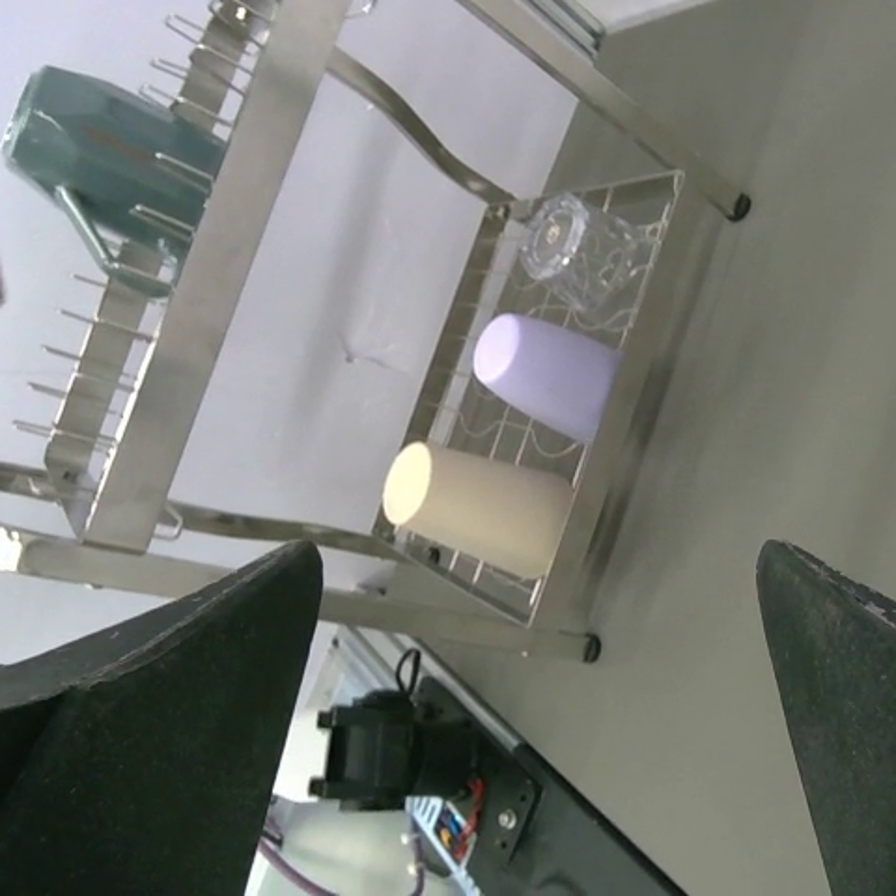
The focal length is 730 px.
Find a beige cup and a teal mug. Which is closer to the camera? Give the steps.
Beige cup: pixel (495, 512), depth ≈ 51.9 cm
Teal mug: pixel (131, 168), depth ≈ 39.6 cm
Depths: 39.6 < 51.9
Closer to the camera: teal mug
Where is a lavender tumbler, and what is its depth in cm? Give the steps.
Pixel: (549, 372)
Edge pixels: (478, 341), (605, 399)
Span in the image = √((605 − 478)² + (399 − 341)²) = 140 px
Physical span ≈ 10.2 cm
Depth = focal length × physical span / span in the image = 730 × 10.2 / 140 = 53.2 cm
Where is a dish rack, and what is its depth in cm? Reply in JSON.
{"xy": [260, 60], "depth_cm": 36.5}
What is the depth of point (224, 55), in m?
0.564
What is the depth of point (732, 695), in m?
0.483
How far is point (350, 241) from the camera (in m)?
0.803
